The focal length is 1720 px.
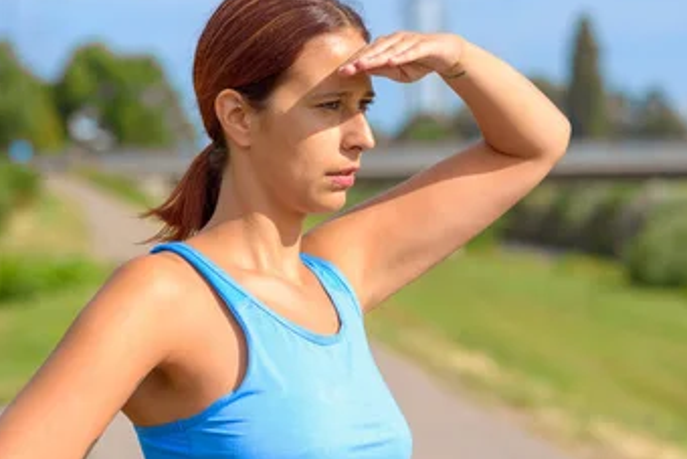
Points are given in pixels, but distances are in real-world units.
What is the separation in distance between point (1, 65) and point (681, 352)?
55.7m

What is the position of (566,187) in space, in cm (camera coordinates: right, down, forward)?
(1036, -197, 7947)

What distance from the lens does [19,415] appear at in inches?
88.9

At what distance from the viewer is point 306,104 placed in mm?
2566

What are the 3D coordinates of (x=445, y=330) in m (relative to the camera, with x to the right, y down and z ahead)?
(1.63, 1.62, 27.45)

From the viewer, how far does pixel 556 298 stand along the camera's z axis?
4166 centimetres

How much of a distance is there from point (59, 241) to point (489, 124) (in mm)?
33455

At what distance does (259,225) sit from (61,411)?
51 cm

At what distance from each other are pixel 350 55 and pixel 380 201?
21.7 inches

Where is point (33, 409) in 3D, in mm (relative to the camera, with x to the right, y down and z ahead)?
(-403, 234, 2253)

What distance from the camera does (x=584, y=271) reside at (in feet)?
193

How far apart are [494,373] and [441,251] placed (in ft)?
45.2

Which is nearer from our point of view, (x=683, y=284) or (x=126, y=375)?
(x=126, y=375)

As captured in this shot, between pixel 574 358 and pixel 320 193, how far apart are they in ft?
81.0

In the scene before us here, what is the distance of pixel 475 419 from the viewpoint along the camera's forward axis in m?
12.7

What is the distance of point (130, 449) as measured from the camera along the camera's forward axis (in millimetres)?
11332

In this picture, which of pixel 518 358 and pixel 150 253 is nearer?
pixel 150 253

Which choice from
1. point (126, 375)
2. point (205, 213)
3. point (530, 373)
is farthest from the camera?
point (530, 373)

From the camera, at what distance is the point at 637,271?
51.5 m

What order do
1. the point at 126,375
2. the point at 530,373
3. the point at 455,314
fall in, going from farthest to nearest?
1. the point at 455,314
2. the point at 530,373
3. the point at 126,375

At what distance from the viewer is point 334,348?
2519 millimetres

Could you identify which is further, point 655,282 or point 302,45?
point 655,282

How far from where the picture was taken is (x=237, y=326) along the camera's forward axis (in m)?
2.44
